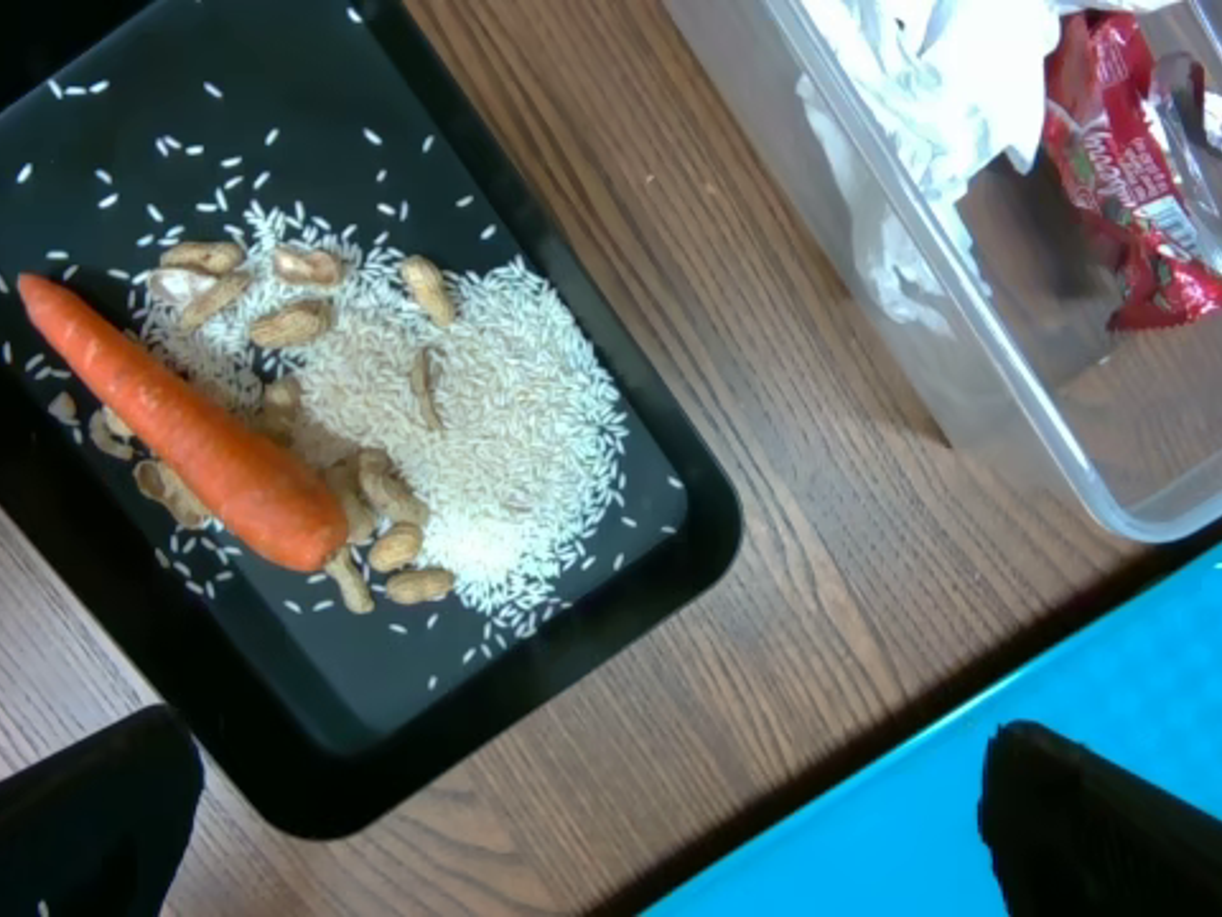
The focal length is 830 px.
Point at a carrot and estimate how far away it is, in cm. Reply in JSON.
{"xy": [248, 480], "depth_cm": 26.2}
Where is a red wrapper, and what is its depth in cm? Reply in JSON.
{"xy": [1169, 255], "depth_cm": 24.3}
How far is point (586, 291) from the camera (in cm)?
28.0
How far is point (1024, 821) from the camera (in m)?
0.09
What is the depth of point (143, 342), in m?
0.28
